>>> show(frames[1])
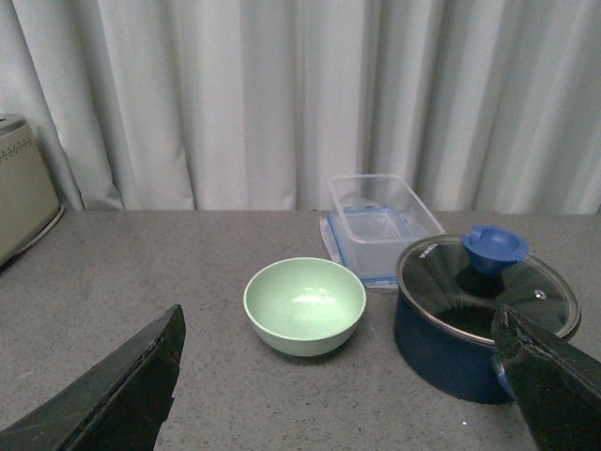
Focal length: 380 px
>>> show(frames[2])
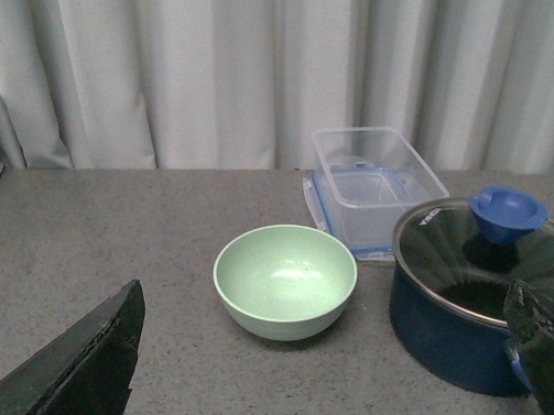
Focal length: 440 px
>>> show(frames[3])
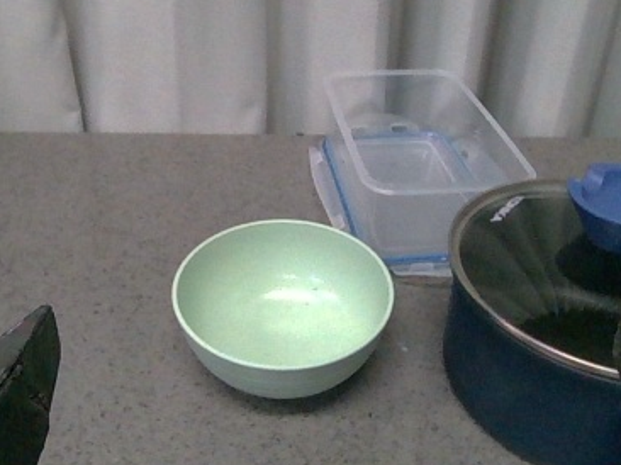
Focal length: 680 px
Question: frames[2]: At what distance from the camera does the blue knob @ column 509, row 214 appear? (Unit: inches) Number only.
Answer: 12.8

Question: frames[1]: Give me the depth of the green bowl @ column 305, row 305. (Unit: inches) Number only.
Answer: 18.1

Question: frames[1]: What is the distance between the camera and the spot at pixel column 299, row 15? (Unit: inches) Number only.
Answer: 21.7

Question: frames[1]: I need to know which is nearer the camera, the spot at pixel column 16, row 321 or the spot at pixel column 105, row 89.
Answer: spot at pixel column 16, row 321

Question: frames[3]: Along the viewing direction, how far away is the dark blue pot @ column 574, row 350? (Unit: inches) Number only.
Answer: 12.9

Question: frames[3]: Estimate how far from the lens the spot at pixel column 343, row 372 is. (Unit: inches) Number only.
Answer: 15.2

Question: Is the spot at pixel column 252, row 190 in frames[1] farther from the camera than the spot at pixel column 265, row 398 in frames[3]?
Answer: yes

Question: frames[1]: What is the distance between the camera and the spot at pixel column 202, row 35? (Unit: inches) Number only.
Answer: 21.4

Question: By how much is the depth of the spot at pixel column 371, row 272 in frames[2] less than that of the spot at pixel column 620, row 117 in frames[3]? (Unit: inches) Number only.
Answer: 9.2

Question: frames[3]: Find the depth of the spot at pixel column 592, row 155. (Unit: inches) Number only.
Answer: 26.9

